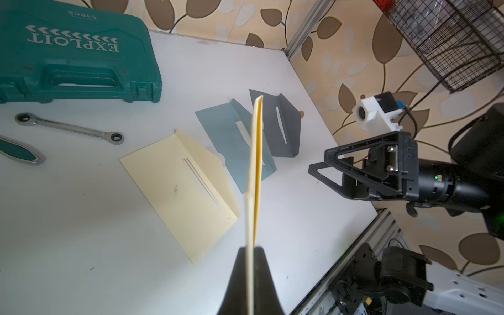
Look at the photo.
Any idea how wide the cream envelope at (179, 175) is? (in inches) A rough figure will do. The real width of the cream envelope at (179, 175) is roughly 6 in.
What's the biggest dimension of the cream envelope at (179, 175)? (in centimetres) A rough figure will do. The estimate for the length of the cream envelope at (179, 175) is 22 cm.
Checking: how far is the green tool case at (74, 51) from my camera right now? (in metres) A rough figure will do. The green tool case at (74, 51) sits 0.30 m from the camera.
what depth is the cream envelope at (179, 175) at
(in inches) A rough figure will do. In this image, the depth of the cream envelope at (179, 175) is roughly 14 in.
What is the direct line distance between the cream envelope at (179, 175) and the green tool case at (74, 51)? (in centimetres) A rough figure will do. The straight-line distance between the cream envelope at (179, 175) and the green tool case at (74, 51) is 26 cm.
